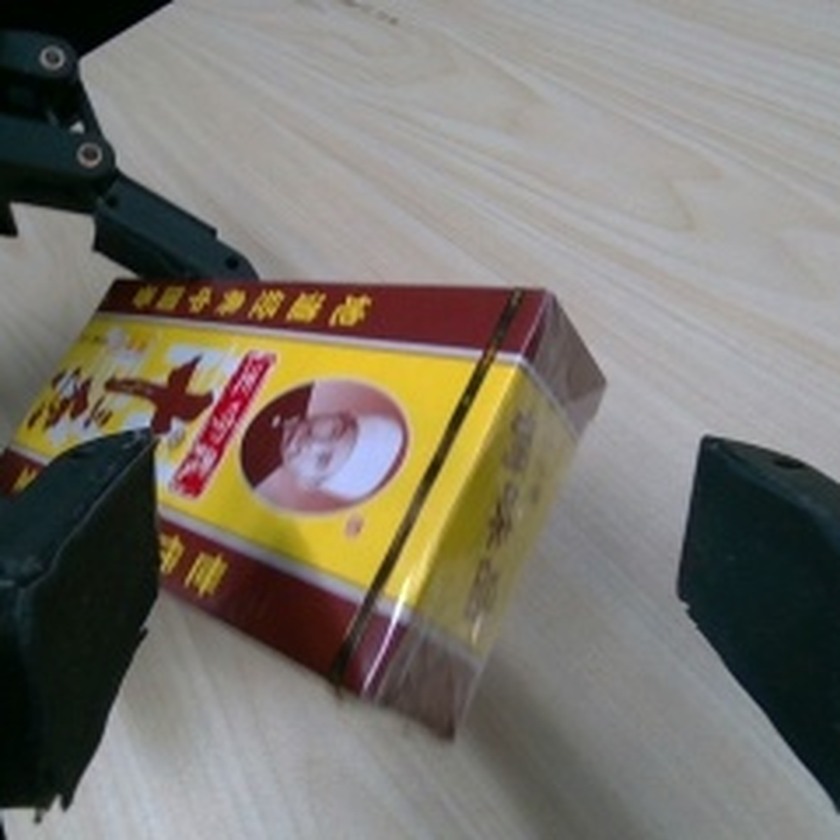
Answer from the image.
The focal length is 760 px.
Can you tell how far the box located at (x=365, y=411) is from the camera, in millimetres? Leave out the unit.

113

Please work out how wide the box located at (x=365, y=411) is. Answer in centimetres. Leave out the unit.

5.8

